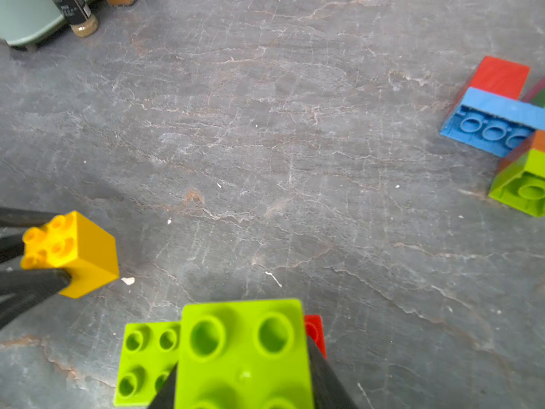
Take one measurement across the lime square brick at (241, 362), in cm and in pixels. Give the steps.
Actual span ~ 3.5 cm
Endpoints: (179, 362), (308, 362)
Span in the image = 308 - 179 = 129 px
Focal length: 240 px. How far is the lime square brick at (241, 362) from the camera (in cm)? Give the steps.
Distance = focal length * actual span / span in the image = 240 * 3.5 / 129 = 6.5 cm
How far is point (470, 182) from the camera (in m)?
0.189
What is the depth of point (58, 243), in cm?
13.5
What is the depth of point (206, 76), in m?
0.281
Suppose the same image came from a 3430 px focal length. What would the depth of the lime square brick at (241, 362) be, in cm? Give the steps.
Distance = focal length * actual span / span in the image = 3430 * 3.5 / 129 = 93.1 cm
